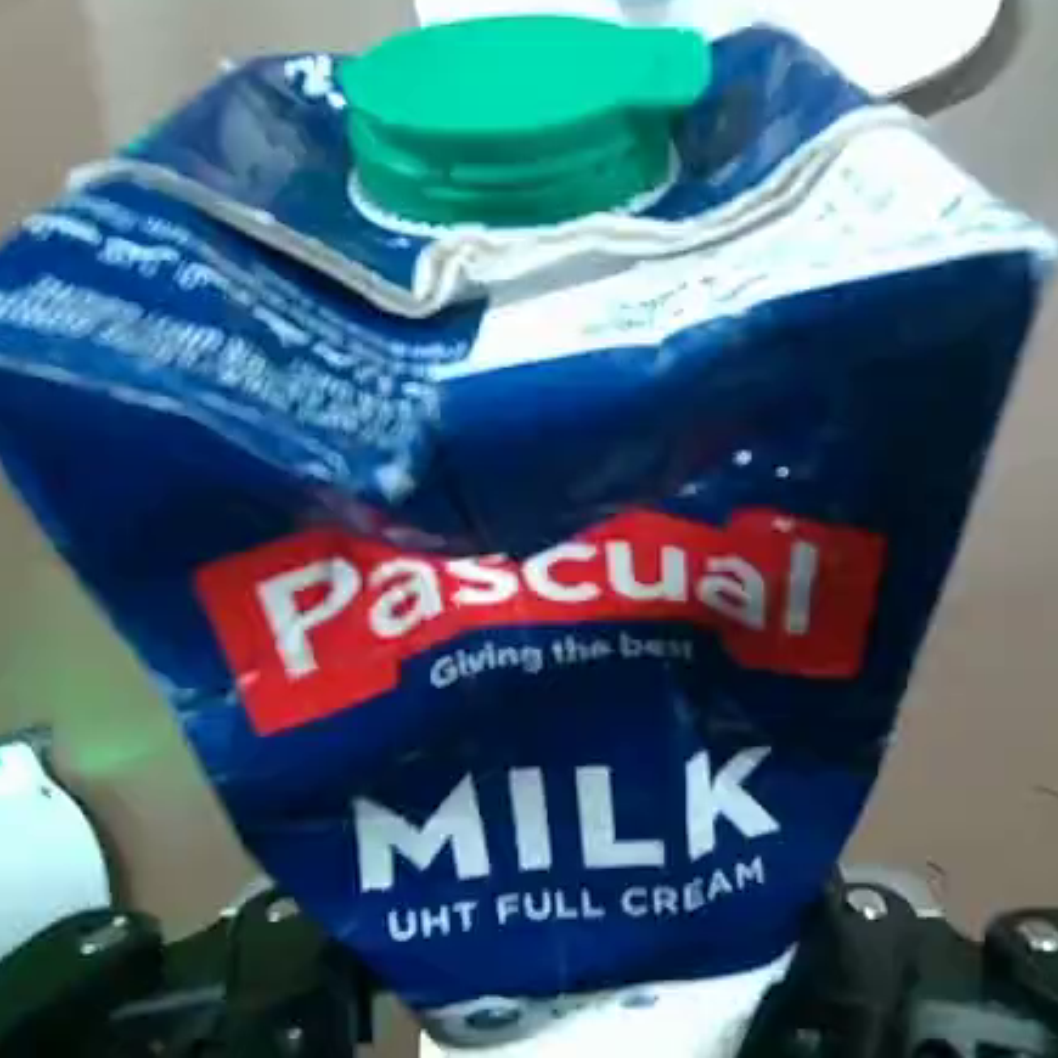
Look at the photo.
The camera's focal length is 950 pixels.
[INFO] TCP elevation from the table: 25.7 centimeters.
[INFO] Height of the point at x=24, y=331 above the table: 36.0 centimeters.
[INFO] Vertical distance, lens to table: 39.6 centimeters.
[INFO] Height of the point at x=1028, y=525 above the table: 0.0 centimeters.
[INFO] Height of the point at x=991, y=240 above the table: 33.4 centimeters.
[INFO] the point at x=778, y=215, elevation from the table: 33.0 centimeters.
